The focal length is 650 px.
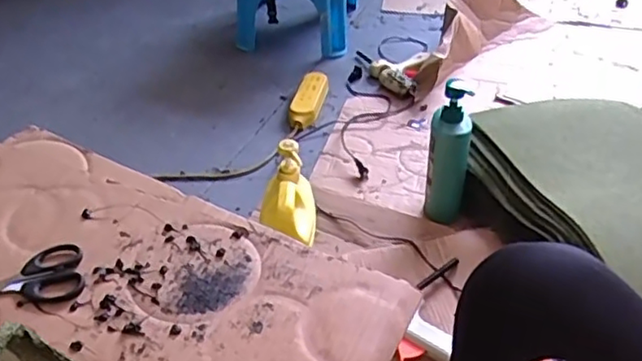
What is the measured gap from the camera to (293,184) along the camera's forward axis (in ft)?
2.902

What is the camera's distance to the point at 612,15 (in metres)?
1.790

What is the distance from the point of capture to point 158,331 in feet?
1.760

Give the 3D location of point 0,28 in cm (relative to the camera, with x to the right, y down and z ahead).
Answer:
(-88.2, -41.9, 178.9)

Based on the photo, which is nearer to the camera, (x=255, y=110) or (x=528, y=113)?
(x=528, y=113)

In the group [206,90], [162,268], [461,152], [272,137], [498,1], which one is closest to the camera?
[162,268]

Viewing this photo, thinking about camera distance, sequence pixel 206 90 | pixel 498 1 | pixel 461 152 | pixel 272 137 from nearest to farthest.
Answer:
pixel 461 152, pixel 272 137, pixel 206 90, pixel 498 1

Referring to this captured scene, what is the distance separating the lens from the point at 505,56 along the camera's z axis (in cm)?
159.1

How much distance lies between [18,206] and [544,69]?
1.271 meters

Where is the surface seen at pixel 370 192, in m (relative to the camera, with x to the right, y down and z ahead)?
(0.091, 0.022, 1.203)

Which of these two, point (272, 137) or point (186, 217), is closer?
point (186, 217)

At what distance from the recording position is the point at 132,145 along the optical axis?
54.17 inches

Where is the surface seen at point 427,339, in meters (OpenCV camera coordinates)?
(0.148, 0.220, 0.899)

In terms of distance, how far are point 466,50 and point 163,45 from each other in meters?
0.752

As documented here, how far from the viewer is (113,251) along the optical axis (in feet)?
1.969

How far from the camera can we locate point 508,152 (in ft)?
3.506

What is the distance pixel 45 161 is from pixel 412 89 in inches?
35.71

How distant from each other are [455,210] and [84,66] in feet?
3.232

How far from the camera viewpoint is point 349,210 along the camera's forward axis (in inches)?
44.86

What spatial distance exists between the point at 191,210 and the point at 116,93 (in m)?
0.880

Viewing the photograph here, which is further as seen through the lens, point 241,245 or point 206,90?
point 206,90

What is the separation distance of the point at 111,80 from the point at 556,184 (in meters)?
0.999

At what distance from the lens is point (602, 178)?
1024 millimetres
